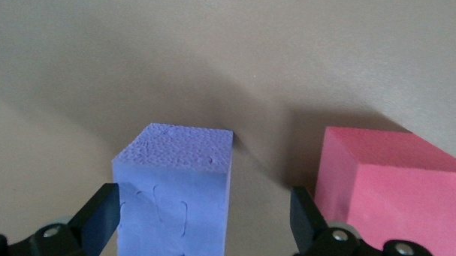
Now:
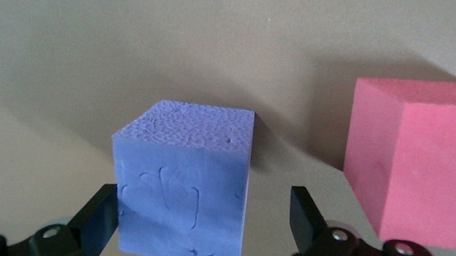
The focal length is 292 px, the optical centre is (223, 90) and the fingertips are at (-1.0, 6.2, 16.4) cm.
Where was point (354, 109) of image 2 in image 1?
[323, 152]
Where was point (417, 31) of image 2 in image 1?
[373, 90]
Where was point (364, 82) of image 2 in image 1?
[331, 133]
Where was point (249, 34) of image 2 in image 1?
[237, 86]
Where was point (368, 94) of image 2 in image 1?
[334, 145]
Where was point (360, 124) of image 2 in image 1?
[327, 168]
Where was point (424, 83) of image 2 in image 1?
[378, 135]
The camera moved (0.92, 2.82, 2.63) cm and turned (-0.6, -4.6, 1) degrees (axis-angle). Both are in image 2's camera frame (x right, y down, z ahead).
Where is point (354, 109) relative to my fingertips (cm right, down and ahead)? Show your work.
Same point in image 1: (323, 152)
Lens distortion: small
Corrected for the turn = (323, 152) rotated by (0.6, 4.6, -1) degrees = (351, 149)
Parallax in y = 149 - 109 = 40 px
Pixels from centre = 149 - 90 = 59 px
Depth = (focal length * move down - pixels from centre * move ahead) / parallax = (292 * 2.82 - 59 * 2.63) / 40 = (823.44 - 155.17) / 40 = 668.27 / 40 = 16.7 cm
Right of the camera = (x - centre x) * depth / focal length = (354 - 223) * 16.7 / 292 = 7.5 cm
Down from the camera = (y - centre y) * depth / focal length = (109 - 90) * 16.7 / 292 = 1.1 cm
Offset = (right, down, depth) - fingertips = (7.5, 1.1, 16.7) - (-1.0, 6.2, 16.4) = (8.5, -5.1, 0.3) cm
If I closed now, would that point be between the fingertips? no
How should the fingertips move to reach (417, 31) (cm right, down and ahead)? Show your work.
Same point in image 1: (373, 90)
Lens distortion: small
Corrected for the turn = (373, 90) rotated by (0.6, 4.6, -1) degrees = (404, 84)
Parallax in y = 84 - 31 = 53 px
Pixels from centre = 84 - 90 = -6 px
Depth = (focal length * move down - pixels from centre * move ahead) / parallax = (292 * 2.82 - (-6) * 2.63) / 53 = (823.44 - (-15.78)) / 53 = 839.22 / 53 = 15.8 cm
Right of the camera = (x - centre x) * depth / focal length = (417 - 223) * 15.8 / 292 = 10.5 cm
Down from the camera = (y - centre y) * depth / focal length = (31 - 90) * 15.8 / 292 = -3.2 cm
Offset = (right, down, depth) - fingertips = (10.5, -3.2, 15.8) - (-1.0, 6.2, 16.4) = (11.5, -9.4, -0.6) cm
If I closed now, would that point be between the fingertips? no
